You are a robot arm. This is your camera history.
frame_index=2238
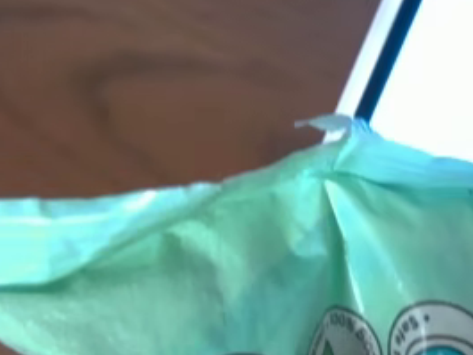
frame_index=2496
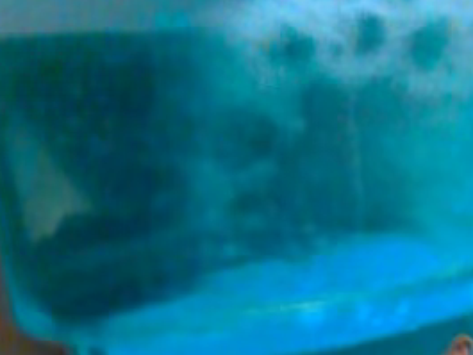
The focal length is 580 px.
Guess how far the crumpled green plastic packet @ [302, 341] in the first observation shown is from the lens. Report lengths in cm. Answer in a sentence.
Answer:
Seen from the camera, the crumpled green plastic packet @ [302, 341] in the first observation shown lies at a depth of 5.9 centimeters.
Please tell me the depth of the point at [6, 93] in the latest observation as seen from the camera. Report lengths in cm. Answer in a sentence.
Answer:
The scene depth at the point at [6, 93] in the latest observation is 6.8 centimeters.
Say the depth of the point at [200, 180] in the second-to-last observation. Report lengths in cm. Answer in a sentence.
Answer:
The point at [200, 180] in the second-to-last observation is at a depth of 28.0 centimeters.
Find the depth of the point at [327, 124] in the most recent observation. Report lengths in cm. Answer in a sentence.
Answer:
The point at [327, 124] in the most recent observation appears at a camera distance of 6.3 centimeters.
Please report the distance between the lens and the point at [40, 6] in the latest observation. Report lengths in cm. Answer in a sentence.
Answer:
The image puts the point at [40, 6] in the latest observation at a depth of 7.1 centimeters.
